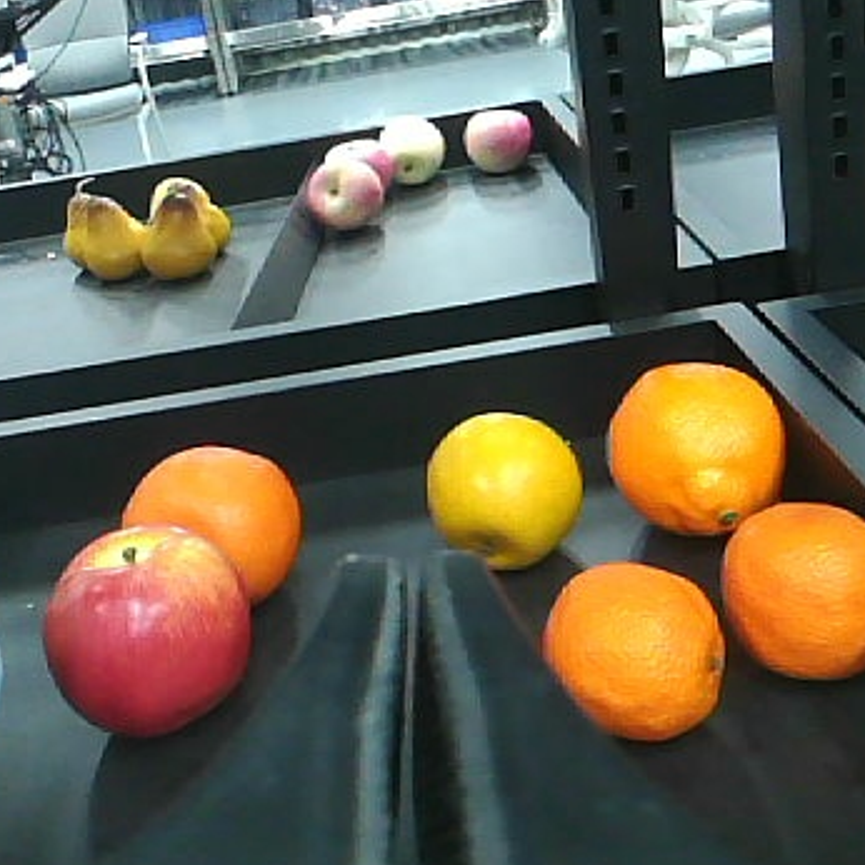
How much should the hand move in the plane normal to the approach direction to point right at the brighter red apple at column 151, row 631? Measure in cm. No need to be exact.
left by 11 cm, then down by 24 cm

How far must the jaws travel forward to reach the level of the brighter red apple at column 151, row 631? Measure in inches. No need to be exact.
approximately 14 in

